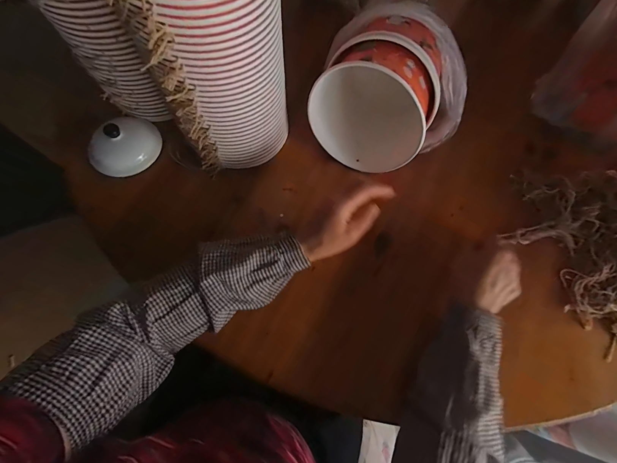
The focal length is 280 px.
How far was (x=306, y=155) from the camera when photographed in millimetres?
464

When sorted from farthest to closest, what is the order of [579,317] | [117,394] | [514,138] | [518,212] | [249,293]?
[514,138] > [518,212] > [579,317] > [249,293] > [117,394]

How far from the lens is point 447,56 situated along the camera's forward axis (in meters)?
0.381

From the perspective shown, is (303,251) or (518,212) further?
(518,212)

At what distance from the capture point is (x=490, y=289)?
34.1 centimetres

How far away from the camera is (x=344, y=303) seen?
1.294 feet

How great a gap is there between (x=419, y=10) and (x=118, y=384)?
1.848ft

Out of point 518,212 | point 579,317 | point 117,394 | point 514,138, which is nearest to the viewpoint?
point 117,394

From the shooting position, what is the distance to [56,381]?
0.229 meters

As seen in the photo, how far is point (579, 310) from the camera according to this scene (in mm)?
389

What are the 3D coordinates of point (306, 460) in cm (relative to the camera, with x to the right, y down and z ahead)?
(-0.3, 33.9, 42.2)

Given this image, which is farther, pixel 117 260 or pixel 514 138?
pixel 514 138

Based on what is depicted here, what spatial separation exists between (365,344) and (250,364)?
15.0 centimetres

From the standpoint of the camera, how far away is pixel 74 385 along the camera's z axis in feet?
0.773

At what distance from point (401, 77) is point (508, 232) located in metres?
0.286

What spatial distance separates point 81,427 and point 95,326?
84 millimetres

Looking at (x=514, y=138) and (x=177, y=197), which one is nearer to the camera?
(x=177, y=197)

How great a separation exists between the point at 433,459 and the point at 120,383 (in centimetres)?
31.4

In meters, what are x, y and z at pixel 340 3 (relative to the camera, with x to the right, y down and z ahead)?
(0.065, -0.461, 0.577)

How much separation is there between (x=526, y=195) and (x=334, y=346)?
37.7 cm

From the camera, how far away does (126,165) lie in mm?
439

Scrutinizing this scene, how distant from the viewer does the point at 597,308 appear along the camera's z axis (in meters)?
0.388

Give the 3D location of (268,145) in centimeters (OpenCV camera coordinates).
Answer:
(-6.4, -13.8, 45.4)
